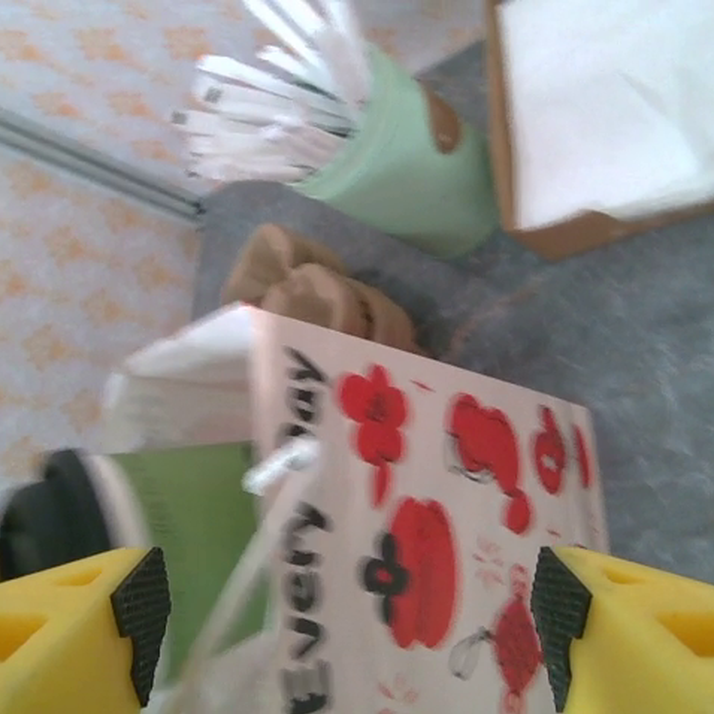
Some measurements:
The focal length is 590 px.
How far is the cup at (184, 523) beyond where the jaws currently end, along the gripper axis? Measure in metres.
Something like 0.076 m.
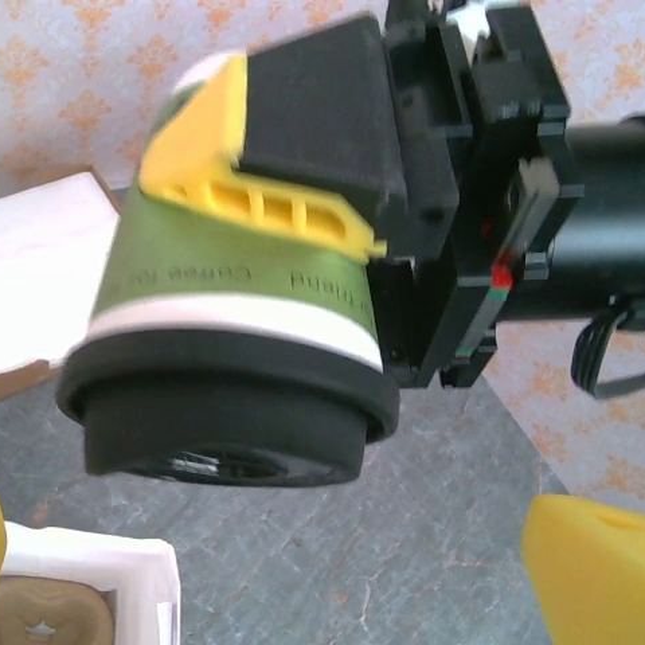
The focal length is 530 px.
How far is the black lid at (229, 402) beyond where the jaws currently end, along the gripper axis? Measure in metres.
Something like 0.019 m.
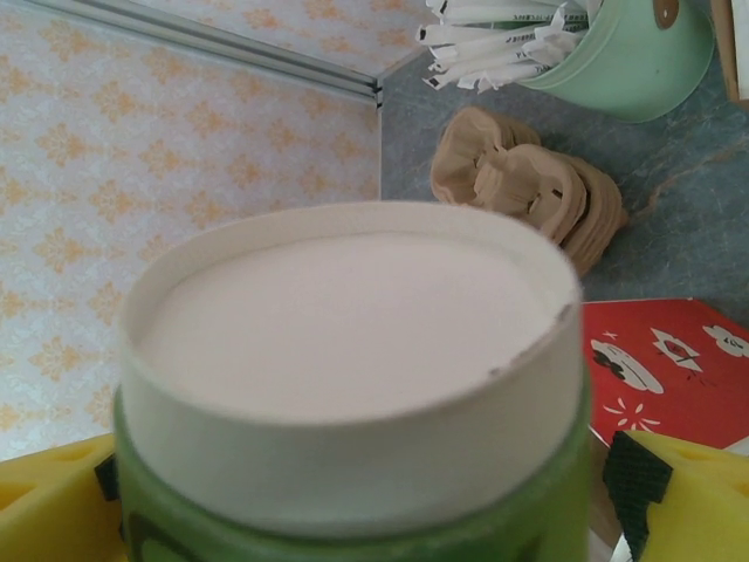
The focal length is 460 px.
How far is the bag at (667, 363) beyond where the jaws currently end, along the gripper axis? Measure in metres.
Something like 0.145 m.
